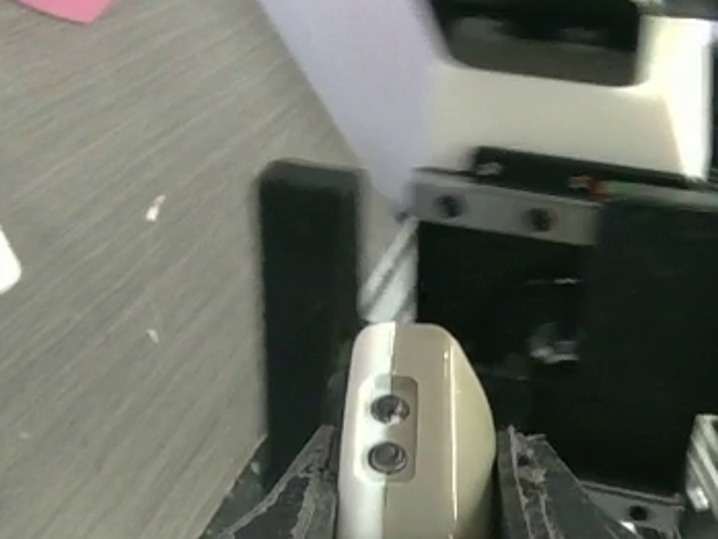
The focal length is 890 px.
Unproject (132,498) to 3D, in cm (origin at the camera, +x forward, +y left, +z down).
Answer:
(46.8, 11.6, 12.0)

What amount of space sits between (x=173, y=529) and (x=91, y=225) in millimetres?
178

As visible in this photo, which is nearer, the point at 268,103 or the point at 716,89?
the point at 716,89

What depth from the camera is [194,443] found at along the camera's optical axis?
1.710 ft

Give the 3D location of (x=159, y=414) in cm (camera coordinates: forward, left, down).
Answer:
(50.6, 11.0, 8.2)

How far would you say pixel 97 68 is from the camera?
0.584 m

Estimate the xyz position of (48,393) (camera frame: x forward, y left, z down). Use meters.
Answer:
(0.454, 0.152, 0.063)

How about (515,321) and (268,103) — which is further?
(268,103)

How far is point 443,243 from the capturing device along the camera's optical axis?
0.209 meters

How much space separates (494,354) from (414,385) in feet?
0.315

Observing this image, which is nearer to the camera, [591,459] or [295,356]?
[295,356]

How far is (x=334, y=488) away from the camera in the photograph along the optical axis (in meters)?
0.111

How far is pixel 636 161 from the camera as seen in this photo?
18.3 cm

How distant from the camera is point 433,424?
11.5 cm

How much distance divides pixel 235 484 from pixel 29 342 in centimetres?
14.7

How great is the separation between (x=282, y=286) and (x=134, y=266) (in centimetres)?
37.0

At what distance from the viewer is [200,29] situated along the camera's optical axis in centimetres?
70.1

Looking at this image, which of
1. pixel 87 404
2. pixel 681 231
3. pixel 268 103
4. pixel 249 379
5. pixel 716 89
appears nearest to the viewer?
pixel 681 231

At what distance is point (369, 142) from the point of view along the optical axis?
0.854 m

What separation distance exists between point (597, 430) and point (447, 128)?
0.080 metres

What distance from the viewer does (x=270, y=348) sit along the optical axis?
0.629 feet

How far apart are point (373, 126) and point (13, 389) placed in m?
0.486

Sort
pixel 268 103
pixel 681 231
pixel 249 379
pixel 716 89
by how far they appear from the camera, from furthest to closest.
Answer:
pixel 268 103 → pixel 249 379 → pixel 716 89 → pixel 681 231
